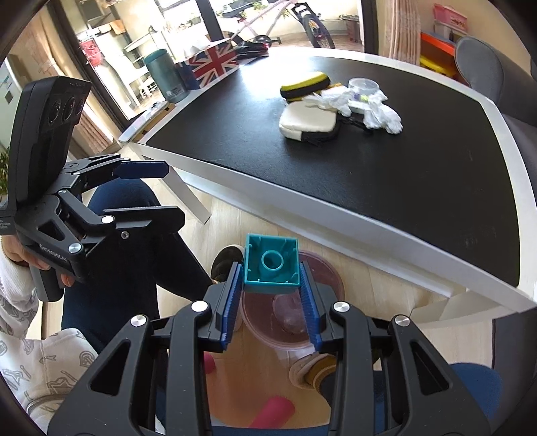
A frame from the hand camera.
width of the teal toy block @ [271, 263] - 3.1 cm
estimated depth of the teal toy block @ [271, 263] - 11.9 cm
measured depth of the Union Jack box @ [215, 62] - 42.7 cm
